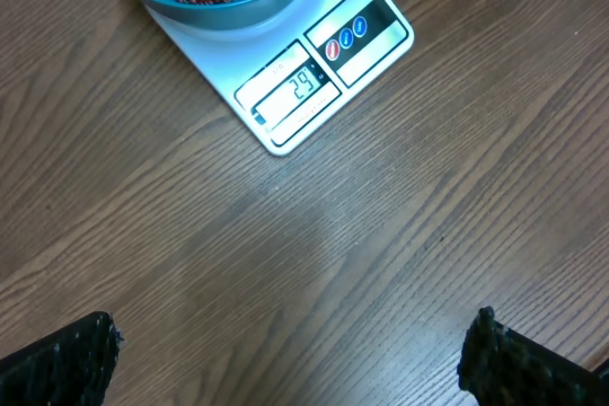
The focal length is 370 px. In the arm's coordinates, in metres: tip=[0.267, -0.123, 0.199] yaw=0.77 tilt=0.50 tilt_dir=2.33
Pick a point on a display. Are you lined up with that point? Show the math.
Display: pixel (297, 88)
Where the gripper would land: (294, 256)
Gap right in the picture ≈ 0.001 m
Gap up in the picture ≈ 0.134 m
Picture right, in the arm's axes = (cos(yaw), sin(yaw)) = (cos(0.77), sin(0.77)) = (0.718, 0.696)
Picture up, in the arm's axes = (-sin(yaw), cos(yaw)) = (-0.696, 0.718)
Move = gap right × picture right + gap up × picture up = 0.001 × (0.718, 0.696) + 0.134 × (-0.696, 0.718) = (-0.093, 0.097) m
Target = tip + move = (0.267, -0.123) + (-0.093, 0.097) = (0.174, -0.026) m
Distance to move = √((-0.093)² + 0.097²) = 0.134 m
Lined up (within 0.02 m)? 0.134 ≥ 0.02, so no
